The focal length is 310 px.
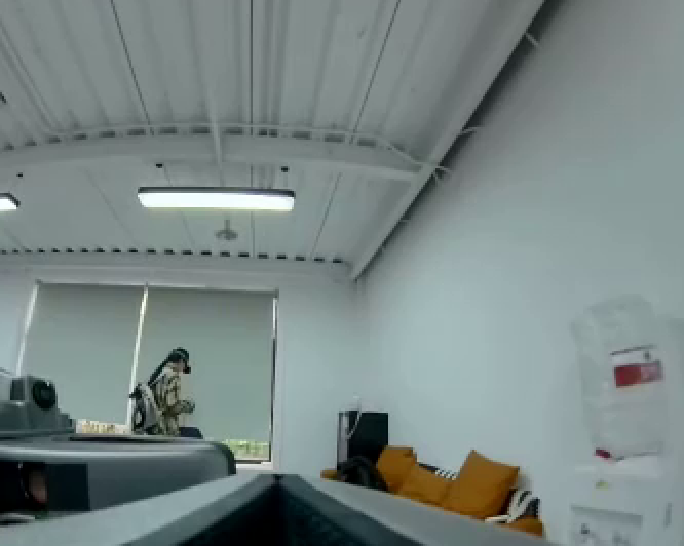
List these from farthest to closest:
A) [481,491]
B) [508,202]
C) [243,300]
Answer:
[243,300], [508,202], [481,491]

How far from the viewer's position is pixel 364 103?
2.159 metres

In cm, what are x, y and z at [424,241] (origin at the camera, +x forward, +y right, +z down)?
(275.5, 72.1, -28.3)

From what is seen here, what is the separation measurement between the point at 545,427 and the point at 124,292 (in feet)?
14.761

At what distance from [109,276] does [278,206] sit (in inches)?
111.82

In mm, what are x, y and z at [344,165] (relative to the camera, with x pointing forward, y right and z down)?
(2426, 30, -847)

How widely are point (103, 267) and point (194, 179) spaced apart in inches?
82.92

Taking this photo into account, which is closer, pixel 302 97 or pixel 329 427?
pixel 302 97

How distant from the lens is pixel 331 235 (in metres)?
3.741

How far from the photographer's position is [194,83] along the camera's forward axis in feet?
5.913

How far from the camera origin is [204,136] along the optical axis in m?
2.186

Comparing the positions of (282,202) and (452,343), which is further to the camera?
(282,202)

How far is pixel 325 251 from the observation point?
4.095 metres

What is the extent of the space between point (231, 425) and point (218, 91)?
346.7 centimetres

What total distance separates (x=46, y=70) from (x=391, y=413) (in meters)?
4.041

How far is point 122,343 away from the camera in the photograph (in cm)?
321.9

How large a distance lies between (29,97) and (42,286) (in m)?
2.994

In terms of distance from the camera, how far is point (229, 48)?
1640 mm

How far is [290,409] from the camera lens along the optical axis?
3.474m

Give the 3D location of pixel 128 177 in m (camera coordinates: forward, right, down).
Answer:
(2.401, -1.908, -0.945)

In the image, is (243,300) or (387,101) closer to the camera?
(387,101)

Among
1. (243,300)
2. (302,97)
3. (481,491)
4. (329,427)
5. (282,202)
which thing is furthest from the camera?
(243,300)

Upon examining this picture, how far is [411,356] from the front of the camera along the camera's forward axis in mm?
2706
